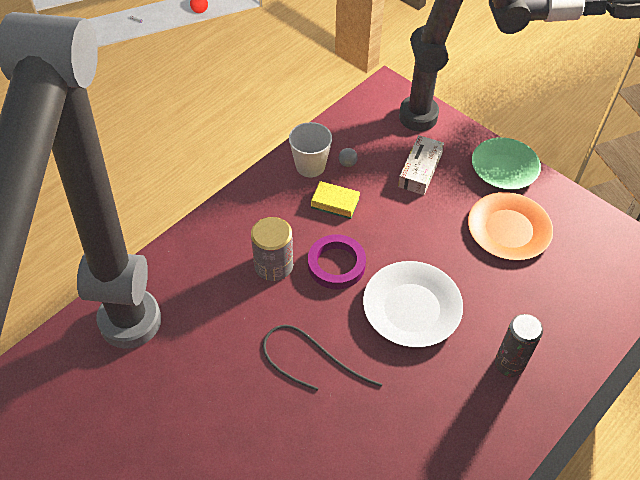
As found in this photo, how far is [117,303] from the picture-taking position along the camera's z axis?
122.9 centimetres

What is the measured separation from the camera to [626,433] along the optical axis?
6.615 ft

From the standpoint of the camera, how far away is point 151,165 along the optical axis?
8.375 feet

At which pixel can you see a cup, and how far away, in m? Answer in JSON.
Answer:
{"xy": [310, 142], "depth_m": 1.570}

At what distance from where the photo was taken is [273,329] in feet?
4.426

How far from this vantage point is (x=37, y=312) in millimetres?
2218

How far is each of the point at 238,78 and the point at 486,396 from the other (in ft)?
6.058

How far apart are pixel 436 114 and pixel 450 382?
2.009 ft

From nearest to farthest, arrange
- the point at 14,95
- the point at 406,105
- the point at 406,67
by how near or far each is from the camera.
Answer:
the point at 14,95, the point at 406,105, the point at 406,67

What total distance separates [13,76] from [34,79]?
0.099 ft

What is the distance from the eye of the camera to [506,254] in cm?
143.9

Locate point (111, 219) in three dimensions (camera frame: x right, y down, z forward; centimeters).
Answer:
(-30.9, -3.0, 111.6)

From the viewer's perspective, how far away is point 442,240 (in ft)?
4.831

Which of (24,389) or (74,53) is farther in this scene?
(24,389)

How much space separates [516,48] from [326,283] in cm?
188.2

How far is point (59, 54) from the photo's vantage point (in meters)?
0.879

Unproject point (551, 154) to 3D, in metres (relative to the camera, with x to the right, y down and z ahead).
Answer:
(0.798, -0.295, 2.596)

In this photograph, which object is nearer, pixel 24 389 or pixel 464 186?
pixel 24 389
